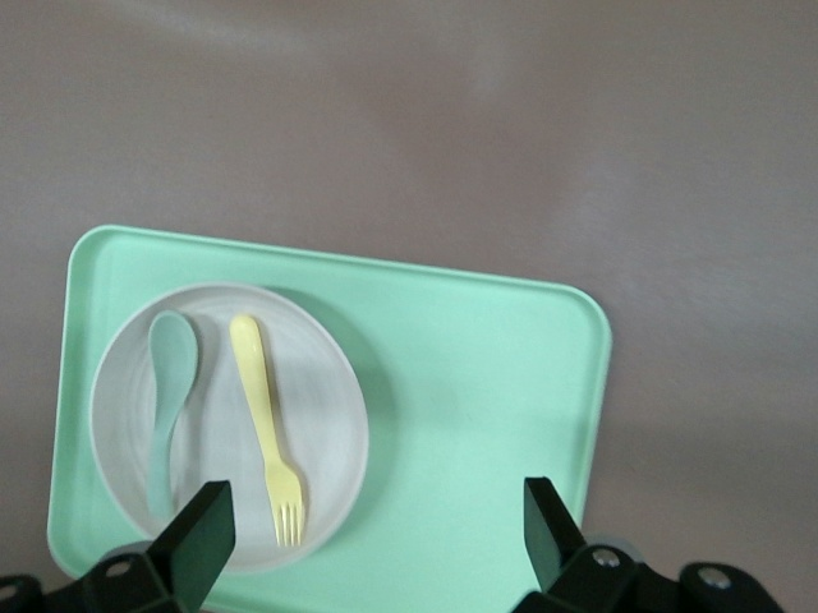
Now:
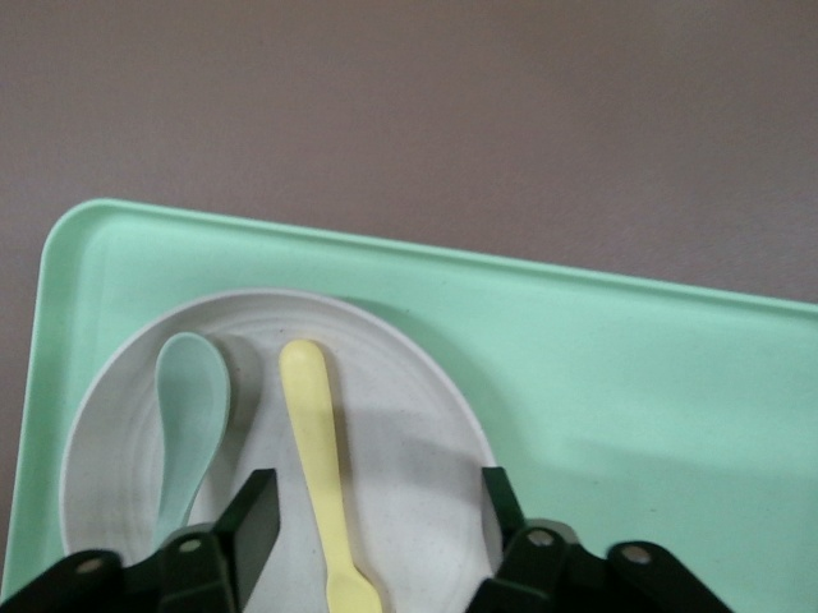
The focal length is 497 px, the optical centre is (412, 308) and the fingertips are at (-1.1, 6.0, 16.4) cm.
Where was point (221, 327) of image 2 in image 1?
[191, 307]
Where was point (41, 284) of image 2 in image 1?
[69, 283]
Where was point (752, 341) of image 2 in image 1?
[524, 307]
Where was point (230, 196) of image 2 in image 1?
[194, 220]
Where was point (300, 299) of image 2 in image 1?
[239, 289]
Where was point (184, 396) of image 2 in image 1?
[168, 355]
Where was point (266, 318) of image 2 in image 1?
[219, 301]
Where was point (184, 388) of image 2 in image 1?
[167, 350]
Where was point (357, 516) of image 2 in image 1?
[283, 428]
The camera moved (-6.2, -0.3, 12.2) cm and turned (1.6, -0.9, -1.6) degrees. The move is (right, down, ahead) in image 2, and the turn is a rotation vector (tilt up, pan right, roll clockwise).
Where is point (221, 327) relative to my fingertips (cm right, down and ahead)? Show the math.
In image 1: (191, 307)
Lens distortion: small
Corrected for the turn = (191, 307) rotated by (-1.6, 0.9, 1.6) degrees = (200, 315)
Disparity in x = 200 - 221 = -21 px
Pixels from centre = 200 - 412 = -212 px
Depth = (focal length * move right - pixels from centre * move ahead) / disparity = (497 * (-6.2) - (-212) * 12.2) / (-21) = (-3081.4 - (-2586.4)) / (-21) = -495 / (-21) = 23.6 cm
Right of the camera = (x - centre x) * depth / focal length = (221 - 412) * 23.6 / 497 = -9.1 cm
Down from the camera = (y - centre y) * depth / focal length = (327 - 308) * 23.6 / 497 = 0.9 cm
From the fingertips = (right, down, depth) - fingertips = (-9.1, 0.9, 23.6) - (-1.1, 6.0, 16.4) = (-8.0, -5.1, 7.2) cm
Is that point where the fingertips would close? no
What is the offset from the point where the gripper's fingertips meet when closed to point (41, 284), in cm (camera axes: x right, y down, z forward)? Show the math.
In image 1: (69, 283)
Lens distortion: small
Corrected for the turn = (69, 283) rotated by (-1.6, 0.9, 1.6) degrees = (81, 288)
Disparity in x = 81 - 41 = 40 px
Pixels from centre = 81 - 412 = -331 px
Depth = (focal length * move right - pixels from centre * move ahead) / disparity = (497 * (-6.2) - (-331) * 12.2) / 40 = (-3081.4 - (-4038.2)) / 40 = 956.8 / 40 = 23.9 cm
Right of the camera: about -18.1 cm
Down from the camera: about -1.2 cm
From the fingertips = (right, down, depth) - fingertips = (-18.1, -1.2, 23.9) - (-1.1, 6.0, 16.4) = (-17.0, -7.2, 7.5) cm
Is that point where the fingertips would close? no
